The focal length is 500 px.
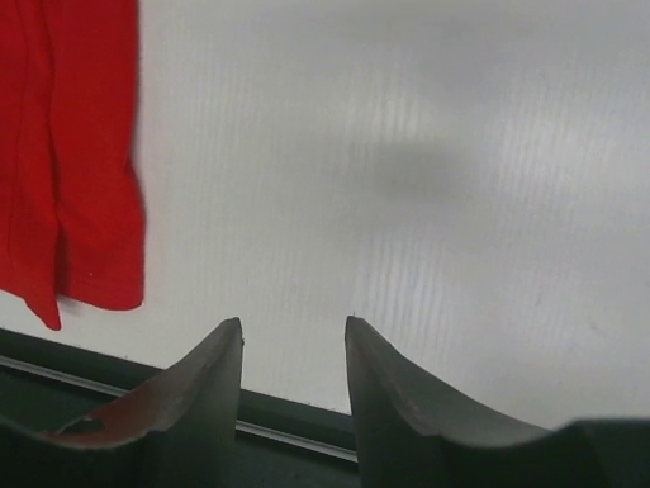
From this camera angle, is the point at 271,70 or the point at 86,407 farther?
the point at 86,407

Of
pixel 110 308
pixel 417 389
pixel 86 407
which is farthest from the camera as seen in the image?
pixel 86 407

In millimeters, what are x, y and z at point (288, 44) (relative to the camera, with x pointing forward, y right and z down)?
(242, -18, -95)

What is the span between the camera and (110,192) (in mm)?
277

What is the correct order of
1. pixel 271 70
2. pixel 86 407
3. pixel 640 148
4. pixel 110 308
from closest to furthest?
pixel 640 148, pixel 271 70, pixel 110 308, pixel 86 407

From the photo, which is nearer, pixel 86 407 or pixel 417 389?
pixel 417 389

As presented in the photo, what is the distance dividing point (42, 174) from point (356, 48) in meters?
0.193

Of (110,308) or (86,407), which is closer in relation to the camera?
(110,308)

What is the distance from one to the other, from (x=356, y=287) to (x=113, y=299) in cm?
15.0

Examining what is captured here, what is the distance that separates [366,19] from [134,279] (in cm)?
19.0

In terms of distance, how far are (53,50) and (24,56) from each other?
0.066 ft

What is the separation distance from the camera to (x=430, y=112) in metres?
0.235

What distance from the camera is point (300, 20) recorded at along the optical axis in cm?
23.8

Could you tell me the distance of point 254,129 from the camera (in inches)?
10.08

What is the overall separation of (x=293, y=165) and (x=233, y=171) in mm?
33

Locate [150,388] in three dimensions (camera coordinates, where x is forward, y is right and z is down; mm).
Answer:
(89, -33, 27)

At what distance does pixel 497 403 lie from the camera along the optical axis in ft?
0.854

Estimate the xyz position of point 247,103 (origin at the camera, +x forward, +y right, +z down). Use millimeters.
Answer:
(253, -40, -71)

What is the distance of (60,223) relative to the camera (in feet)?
0.954

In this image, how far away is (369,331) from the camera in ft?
0.425

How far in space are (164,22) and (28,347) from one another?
238 mm

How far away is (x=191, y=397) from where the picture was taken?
0.084m

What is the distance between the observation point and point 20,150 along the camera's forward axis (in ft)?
0.925
